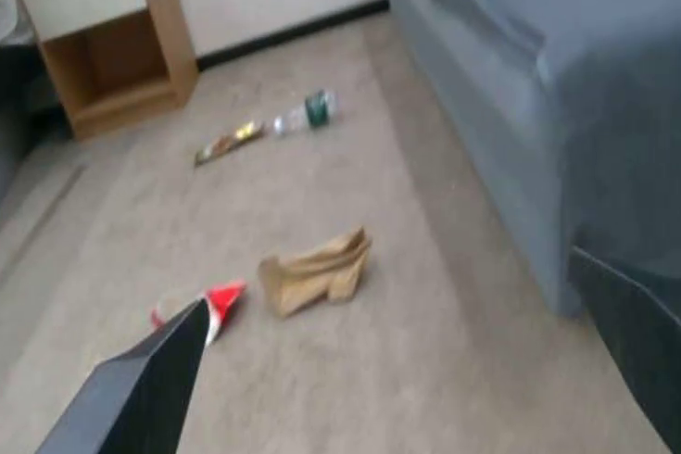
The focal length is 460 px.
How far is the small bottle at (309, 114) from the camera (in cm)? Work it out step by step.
True size ≈ 17.8 cm
Edge pixels: (274, 132), (336, 101)
Size in pixels = √((336 - 274)² + (132 - 101)²) = 69 px
Depth = focal length × true size / size in pixels = 460 × 17.8 / 69 = 118.7 cm
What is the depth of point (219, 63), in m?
1.88
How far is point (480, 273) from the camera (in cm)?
71.7
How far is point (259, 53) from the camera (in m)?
1.86
